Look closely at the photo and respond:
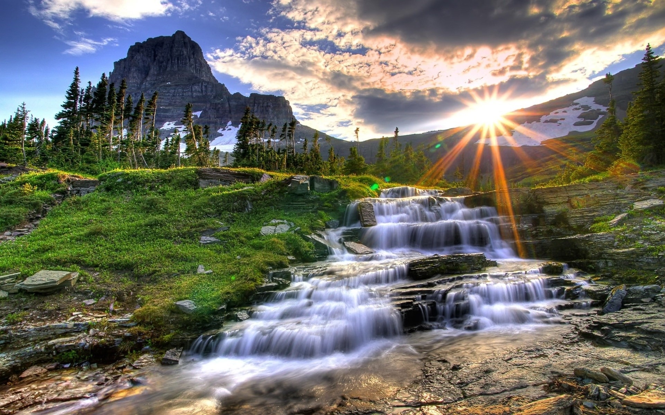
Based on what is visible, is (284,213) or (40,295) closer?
(40,295)

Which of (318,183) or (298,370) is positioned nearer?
(298,370)

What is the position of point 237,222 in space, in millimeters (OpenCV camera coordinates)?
(-6063, 979, 18938)

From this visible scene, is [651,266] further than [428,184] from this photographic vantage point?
No

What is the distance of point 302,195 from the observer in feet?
72.9

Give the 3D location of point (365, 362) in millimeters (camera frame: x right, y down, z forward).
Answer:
(899, 4232, 8102)

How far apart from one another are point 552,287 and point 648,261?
149 inches

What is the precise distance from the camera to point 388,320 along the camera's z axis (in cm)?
982

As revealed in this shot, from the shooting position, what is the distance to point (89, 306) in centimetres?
1048

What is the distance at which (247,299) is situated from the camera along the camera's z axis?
11.9m

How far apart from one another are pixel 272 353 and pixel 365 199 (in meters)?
15.6

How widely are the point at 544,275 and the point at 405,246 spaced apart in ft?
25.7

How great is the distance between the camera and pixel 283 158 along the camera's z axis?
75000 mm

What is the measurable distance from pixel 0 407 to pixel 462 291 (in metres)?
12.8

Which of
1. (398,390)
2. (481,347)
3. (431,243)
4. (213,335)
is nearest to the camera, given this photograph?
(398,390)

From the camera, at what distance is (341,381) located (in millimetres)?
7332

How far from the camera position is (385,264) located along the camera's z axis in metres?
14.6

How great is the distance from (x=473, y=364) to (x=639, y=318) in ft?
16.8

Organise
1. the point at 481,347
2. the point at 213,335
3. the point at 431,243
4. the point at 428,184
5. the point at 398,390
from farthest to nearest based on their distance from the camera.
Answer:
the point at 428,184 → the point at 431,243 → the point at 213,335 → the point at 481,347 → the point at 398,390

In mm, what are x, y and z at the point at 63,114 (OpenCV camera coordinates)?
(-46131, -16011, 51125)

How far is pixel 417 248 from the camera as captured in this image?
61.2ft

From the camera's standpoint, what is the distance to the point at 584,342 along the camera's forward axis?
7477 mm

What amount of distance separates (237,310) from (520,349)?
9108 millimetres
